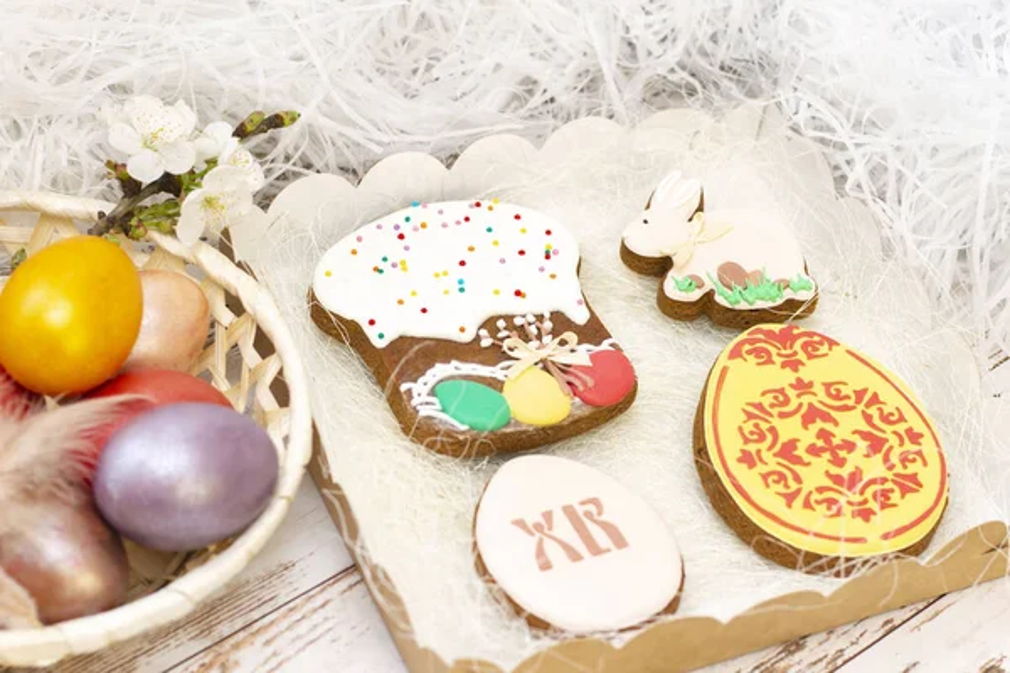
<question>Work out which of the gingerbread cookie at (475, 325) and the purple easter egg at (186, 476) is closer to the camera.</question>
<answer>The purple easter egg is closest.</answer>
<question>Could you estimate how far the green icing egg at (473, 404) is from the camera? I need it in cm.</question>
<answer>Maybe 52.4cm.</answer>
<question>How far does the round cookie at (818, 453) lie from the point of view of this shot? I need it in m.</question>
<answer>Roughly 0.524m.</answer>
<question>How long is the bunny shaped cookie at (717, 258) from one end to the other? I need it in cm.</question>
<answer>Around 7.0cm long.</answer>
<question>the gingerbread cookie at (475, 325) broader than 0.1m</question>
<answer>no</answer>
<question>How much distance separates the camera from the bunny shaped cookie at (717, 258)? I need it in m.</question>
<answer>I'd estimate 0.581m.</answer>
